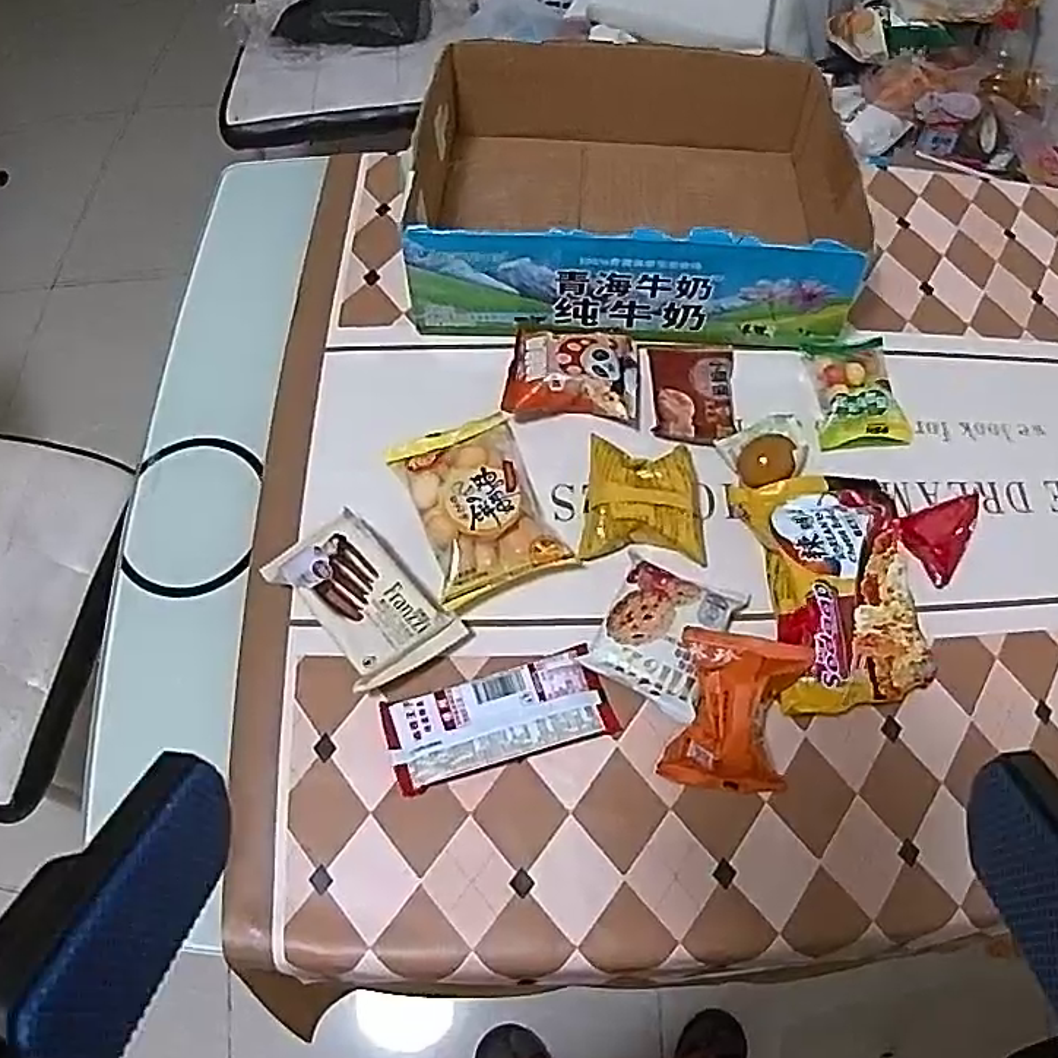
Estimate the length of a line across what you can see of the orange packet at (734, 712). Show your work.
True span ≈ 9.5 cm
Edge pixels: (722, 788), (748, 635)
Span in the image = √((748 − 722)² + (788 − 635)²) = 155 px
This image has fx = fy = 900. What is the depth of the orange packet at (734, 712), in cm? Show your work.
Distance = focal length × true span / span in the image = 900 × 9.5 / 155 = 55.2 cm
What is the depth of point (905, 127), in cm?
118.5
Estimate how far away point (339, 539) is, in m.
0.56
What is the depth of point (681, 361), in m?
0.64
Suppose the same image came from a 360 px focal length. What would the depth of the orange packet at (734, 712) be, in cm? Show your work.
Distance = focal length × true span / span in the image = 360 × 9.5 / 155 = 22.1 cm
